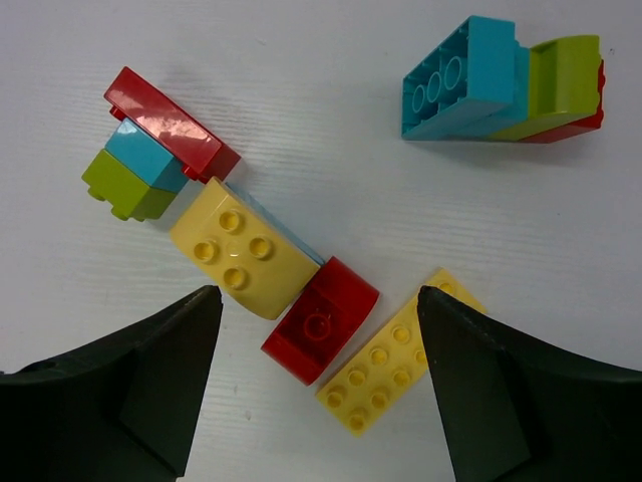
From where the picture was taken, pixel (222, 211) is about 6 in away.
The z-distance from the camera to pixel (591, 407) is 2 in.
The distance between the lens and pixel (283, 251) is 6 in.
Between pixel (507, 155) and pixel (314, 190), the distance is 4 in.
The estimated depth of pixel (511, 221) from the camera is 8 in.
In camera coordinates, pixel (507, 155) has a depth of 8 in.
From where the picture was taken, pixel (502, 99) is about 6 in away.
